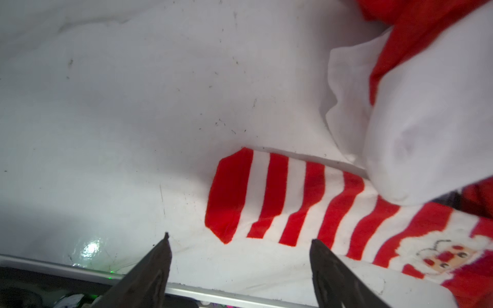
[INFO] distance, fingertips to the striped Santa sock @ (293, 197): 5.7 cm
